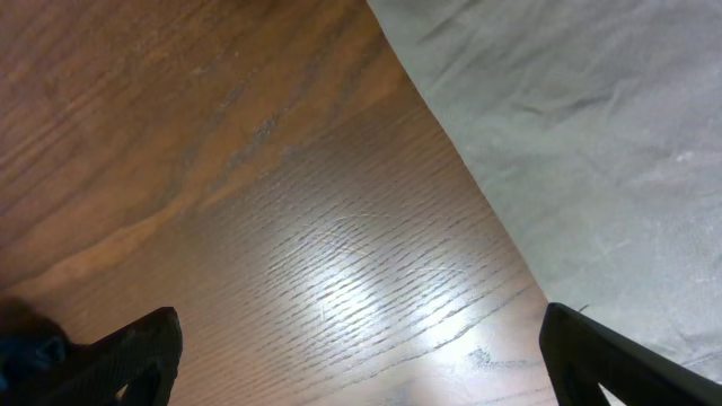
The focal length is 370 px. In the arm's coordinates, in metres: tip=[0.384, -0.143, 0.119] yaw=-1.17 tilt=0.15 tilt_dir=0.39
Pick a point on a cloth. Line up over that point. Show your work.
Cloth: pixel (570, 85)
Going straight down, the gripper lands at: (358, 201)
Offset right in the image ≈ 0.111 m
Offset up in the image ≈ 0.066 m
Image right, in the arm's axes = (cos(yaw), sin(yaw)) = (cos(-1.17), sin(-1.17)) = (0.390, -0.921)
Image up, in the arm's axes = (-sin(yaw), cos(yaw)) = (0.921, 0.390)
Move = offset right × image right + offset up × image up = 0.111 × (0.390, -0.921) + 0.066 × (0.921, 0.390) = (0.104, -0.076) m
New position = tip + move = (0.384, -0.143) + (0.104, -0.076) = (0.488, -0.219) m
Distance to move = √(0.104² + (-0.076)²) = 0.129 m
Lined up already (within 0.02 m)? 0.129 ≥ 0.02, so no
